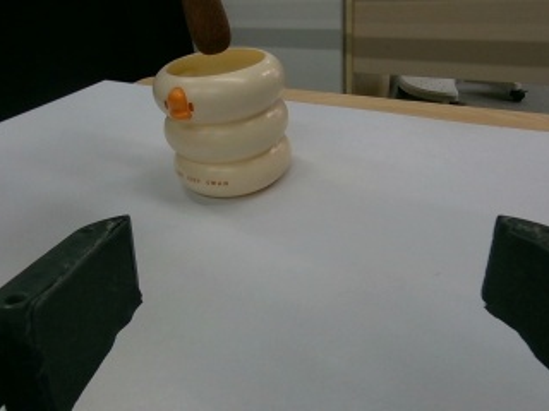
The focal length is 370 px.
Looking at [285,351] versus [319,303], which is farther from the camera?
[319,303]

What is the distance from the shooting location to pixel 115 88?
60.9 cm

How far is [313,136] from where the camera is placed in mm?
391

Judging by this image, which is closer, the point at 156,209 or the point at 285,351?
the point at 285,351

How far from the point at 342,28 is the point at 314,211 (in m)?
1.316

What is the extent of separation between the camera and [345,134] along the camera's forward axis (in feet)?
1.273

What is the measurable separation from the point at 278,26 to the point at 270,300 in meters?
1.521

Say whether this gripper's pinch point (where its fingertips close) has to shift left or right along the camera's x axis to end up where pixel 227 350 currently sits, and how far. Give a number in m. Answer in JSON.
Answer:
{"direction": "left", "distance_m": 0.034}

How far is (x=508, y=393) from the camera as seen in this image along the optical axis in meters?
0.163

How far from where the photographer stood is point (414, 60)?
1365 mm

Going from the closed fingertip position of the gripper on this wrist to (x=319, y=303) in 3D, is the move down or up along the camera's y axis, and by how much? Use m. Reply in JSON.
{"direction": "down", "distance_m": 0.050}

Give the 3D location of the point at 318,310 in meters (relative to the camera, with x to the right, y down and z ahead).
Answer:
(0.025, 0.059, 0.210)

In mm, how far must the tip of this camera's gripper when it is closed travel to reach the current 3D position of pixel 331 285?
122

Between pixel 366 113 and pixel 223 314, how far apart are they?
0.302m

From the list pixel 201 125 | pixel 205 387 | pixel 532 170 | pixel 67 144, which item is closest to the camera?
pixel 205 387

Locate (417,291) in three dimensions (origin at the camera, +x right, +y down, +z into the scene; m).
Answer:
(0.082, 0.050, 0.214)

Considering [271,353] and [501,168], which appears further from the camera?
[501,168]

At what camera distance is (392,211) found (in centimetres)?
27.6

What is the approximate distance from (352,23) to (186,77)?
1335mm

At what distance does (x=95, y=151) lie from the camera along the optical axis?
415mm

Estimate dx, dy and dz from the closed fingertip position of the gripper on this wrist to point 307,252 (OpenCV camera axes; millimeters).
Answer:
(13, 25, 137)

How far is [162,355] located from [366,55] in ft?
4.832

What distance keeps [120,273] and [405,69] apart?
1513mm

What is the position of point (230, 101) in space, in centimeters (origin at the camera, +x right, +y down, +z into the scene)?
(-3.0, -7.2, 26.0)

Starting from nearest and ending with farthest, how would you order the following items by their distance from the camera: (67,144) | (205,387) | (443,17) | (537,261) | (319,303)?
(537,261)
(205,387)
(319,303)
(67,144)
(443,17)

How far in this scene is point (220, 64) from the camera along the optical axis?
316mm

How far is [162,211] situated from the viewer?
30.6cm
